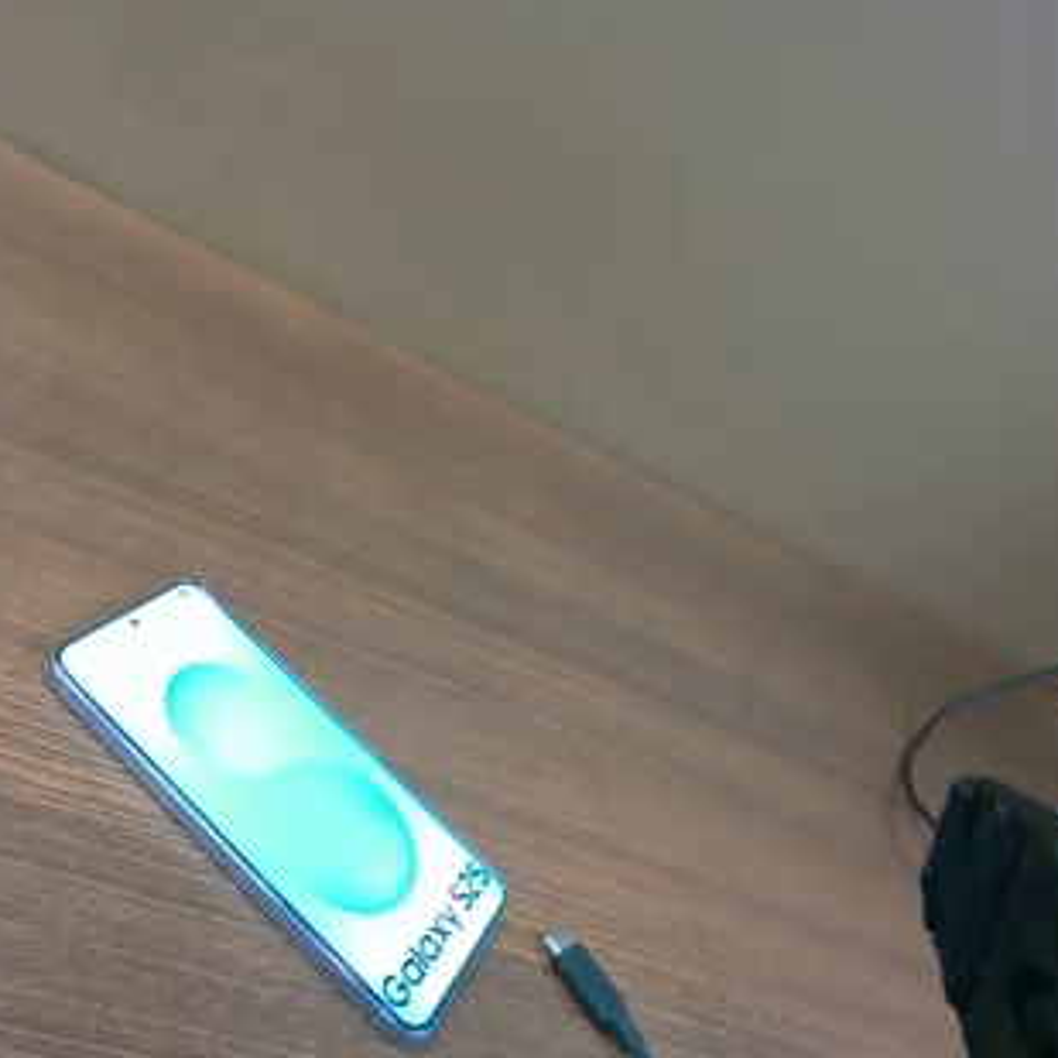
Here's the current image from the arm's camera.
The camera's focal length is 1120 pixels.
Q1. So how long's the phone at (x=371, y=885), in cm? Reply in plain English.
A1. 14.3 cm, roughly.

